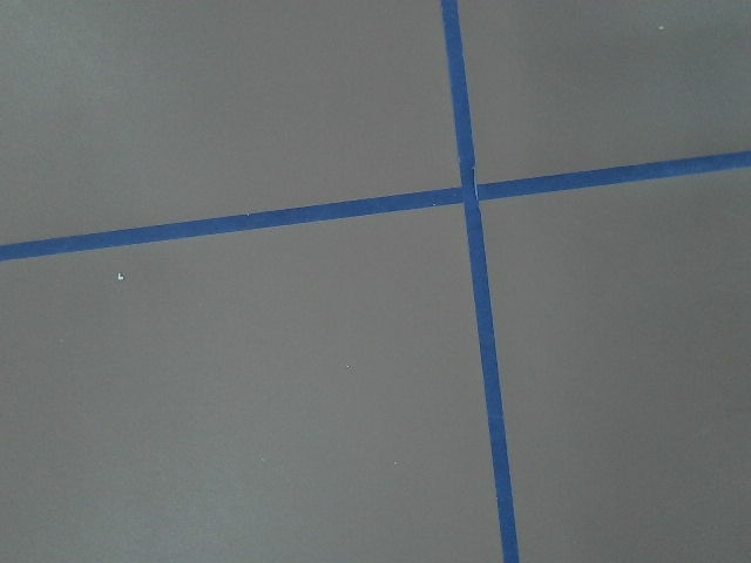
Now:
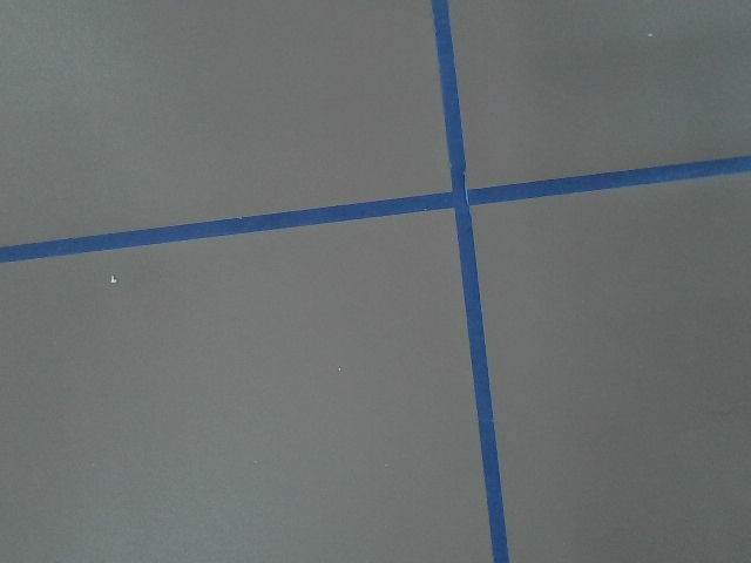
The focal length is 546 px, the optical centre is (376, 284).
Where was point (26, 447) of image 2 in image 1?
[32, 445]
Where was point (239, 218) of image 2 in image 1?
[247, 214]
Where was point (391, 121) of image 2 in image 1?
[399, 116]
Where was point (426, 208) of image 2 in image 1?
[435, 203]
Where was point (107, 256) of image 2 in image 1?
[114, 253]
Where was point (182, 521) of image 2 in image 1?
[189, 520]
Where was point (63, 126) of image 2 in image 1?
[70, 122]
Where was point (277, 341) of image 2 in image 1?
[285, 338]
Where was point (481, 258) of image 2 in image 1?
[491, 254]
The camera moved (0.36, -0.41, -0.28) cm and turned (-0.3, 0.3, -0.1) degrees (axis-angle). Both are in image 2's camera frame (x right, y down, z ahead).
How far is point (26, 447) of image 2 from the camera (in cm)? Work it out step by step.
Same point in image 1: (32, 445)
Lens distortion: small
With the camera's turn undone = (32, 445) rotated by (0.3, -0.3, 0.1) degrees = (28, 442)
Disparity in y = 442 - 447 = -5 px, too small to triangulate
Depth by eye ≈ 35.4 cm
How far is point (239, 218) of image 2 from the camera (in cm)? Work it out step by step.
Same point in image 1: (247, 214)
Lens distortion: small
With the camera's turn undone = (247, 214) rotated by (0.3, -0.3, 0.1) degrees = (244, 211)
Disparity in y = 211 - 218 = -7 px, too small to triangulate
Depth by eye ≈ 34.1 cm
